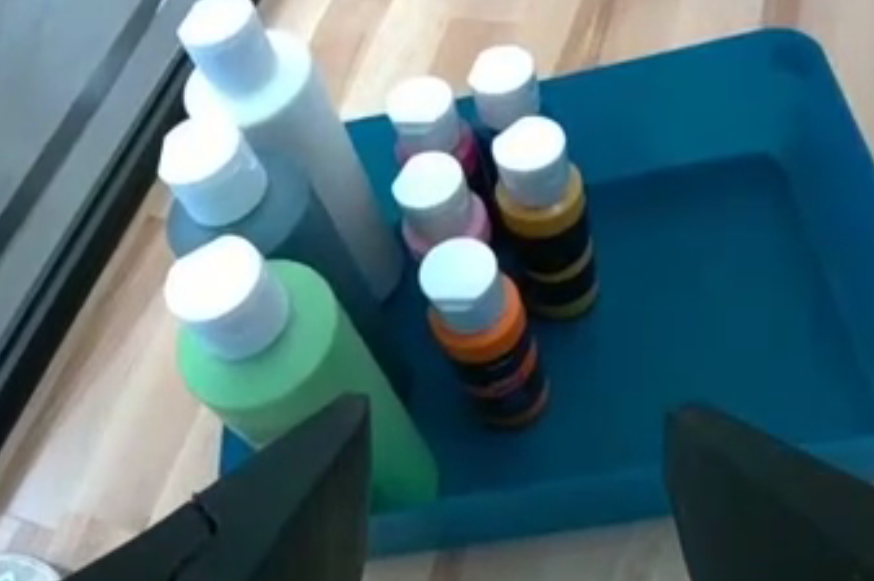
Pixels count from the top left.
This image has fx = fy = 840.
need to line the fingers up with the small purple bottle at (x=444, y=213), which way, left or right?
left

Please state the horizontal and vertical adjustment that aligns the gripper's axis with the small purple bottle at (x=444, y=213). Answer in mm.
10 to the left, then 23 down

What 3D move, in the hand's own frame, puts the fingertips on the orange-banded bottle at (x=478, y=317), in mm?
1 to the right, then 51 down, then 164 forward

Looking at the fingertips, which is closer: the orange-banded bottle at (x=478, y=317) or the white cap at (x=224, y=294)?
white cap

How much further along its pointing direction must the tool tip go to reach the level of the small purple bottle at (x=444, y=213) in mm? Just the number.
195

